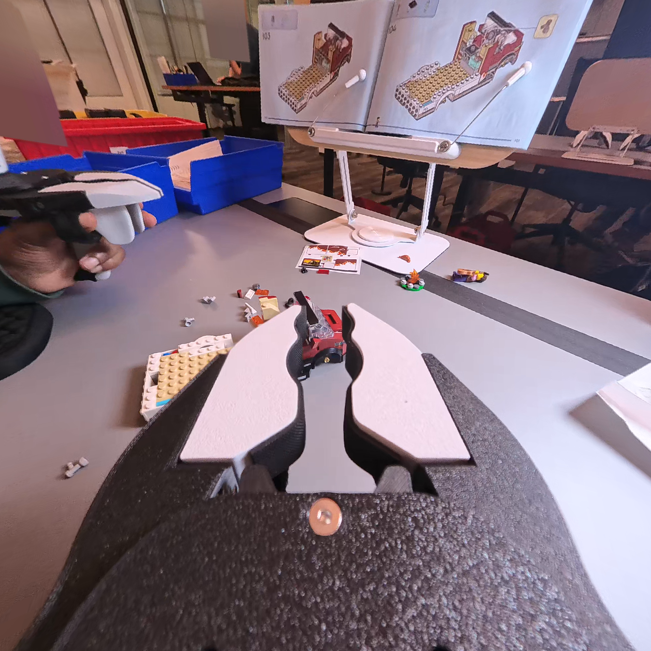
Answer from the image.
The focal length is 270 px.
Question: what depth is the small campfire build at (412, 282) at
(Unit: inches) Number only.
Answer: 14.7

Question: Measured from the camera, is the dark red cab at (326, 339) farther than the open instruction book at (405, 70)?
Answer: No

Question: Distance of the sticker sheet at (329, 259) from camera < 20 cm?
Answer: No

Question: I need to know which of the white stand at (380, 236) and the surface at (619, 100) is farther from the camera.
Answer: surface at (619, 100)

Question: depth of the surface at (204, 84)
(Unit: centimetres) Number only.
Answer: 271.0

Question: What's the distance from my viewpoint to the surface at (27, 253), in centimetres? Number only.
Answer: 27.1

